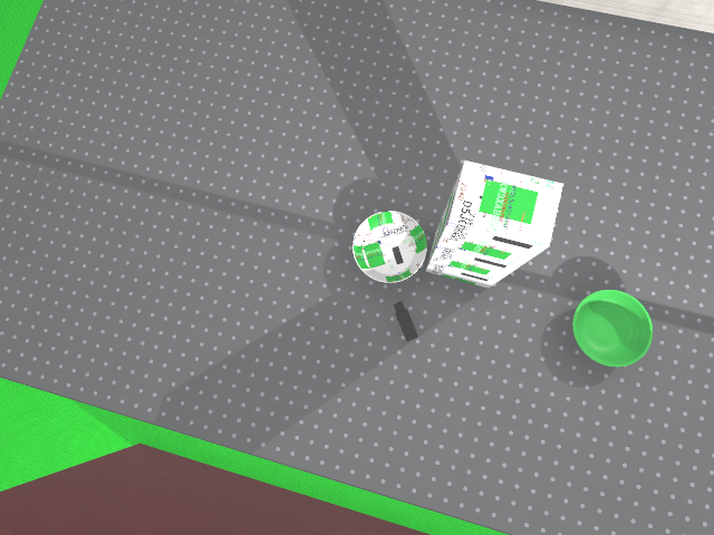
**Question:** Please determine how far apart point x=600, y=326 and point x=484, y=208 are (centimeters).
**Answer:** 31.4 centimetres

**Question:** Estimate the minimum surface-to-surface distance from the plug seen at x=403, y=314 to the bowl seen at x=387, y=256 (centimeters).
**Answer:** 2.9 centimetres

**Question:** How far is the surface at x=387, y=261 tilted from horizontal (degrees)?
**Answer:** 0°

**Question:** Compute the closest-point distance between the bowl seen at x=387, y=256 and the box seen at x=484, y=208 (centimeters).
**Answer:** 0.6 centimetres

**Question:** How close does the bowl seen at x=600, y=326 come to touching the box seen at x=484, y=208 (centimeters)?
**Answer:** 10.4 centimetres

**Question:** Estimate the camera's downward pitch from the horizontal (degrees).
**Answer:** 79°

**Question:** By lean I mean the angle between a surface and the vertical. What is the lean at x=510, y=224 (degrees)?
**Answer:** 90°

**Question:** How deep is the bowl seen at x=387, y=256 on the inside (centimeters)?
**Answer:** 2.4 centimetres

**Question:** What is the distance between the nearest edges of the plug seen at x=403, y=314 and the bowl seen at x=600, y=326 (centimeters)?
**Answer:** 19.0 centimetres

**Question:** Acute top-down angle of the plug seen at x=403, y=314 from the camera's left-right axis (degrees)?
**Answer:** 69°

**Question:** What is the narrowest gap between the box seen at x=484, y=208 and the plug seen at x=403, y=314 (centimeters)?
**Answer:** 5.2 centimetres

